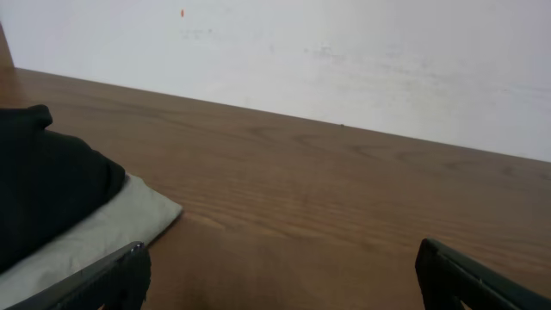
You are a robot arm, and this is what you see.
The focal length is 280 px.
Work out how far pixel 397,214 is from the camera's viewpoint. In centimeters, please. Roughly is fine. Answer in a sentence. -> Pixel 397,214 has a depth from the camera of 39 centimeters.
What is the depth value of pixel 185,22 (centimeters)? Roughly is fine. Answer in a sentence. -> Relative to the camera, pixel 185,22 sits at a depth of 53 centimeters.
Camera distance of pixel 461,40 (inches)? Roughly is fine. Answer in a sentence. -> Along the camera's viewing axis, pixel 461,40 is 21 inches out.
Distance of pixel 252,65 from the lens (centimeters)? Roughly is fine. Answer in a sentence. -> From the viewpoint of this photo, pixel 252,65 is 57 centimeters away.
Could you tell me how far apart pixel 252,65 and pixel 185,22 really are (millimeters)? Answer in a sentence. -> Between pixel 252,65 and pixel 185,22, the distance is 149 millimeters.
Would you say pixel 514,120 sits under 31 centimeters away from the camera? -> no
